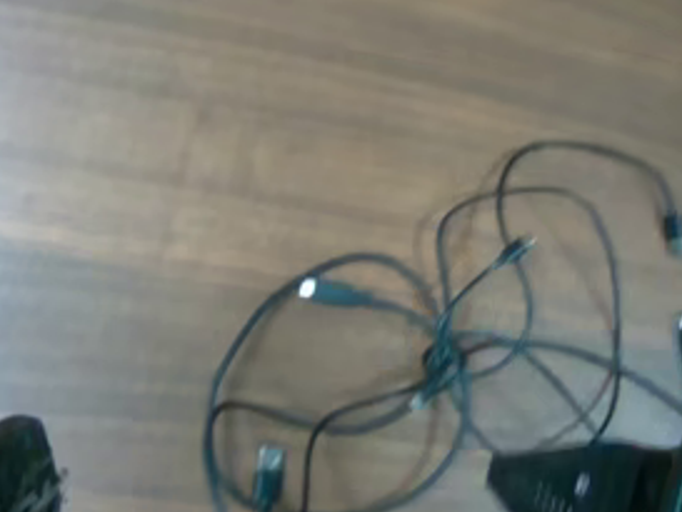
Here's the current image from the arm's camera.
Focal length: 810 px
the surface at x=291, y=475 z distance from camera	47.9 cm
3D dist the surface at x=291, y=475 to the surface at x=193, y=203	16.6 cm
the surface at x=618, y=353 camera range	53.9 cm
camera-to-surface at x=350, y=138 distance	52.1 cm
